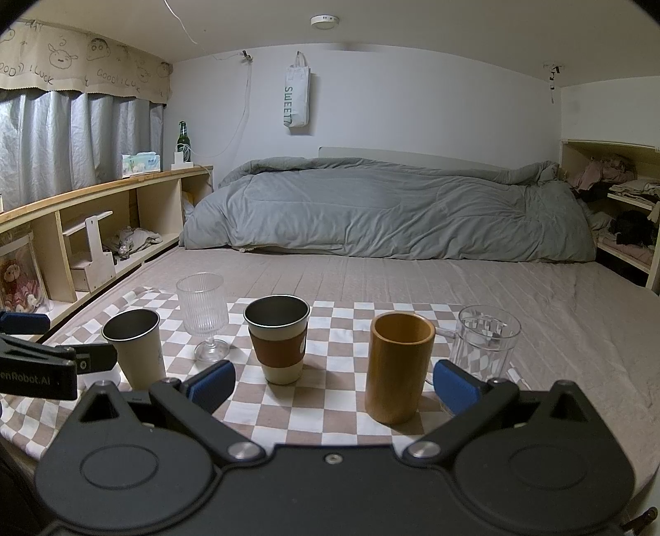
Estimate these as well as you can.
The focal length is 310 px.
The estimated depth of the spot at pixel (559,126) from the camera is 1.25 metres.
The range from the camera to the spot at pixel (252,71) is 1.22 metres.
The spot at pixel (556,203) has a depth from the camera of 1.18 metres.
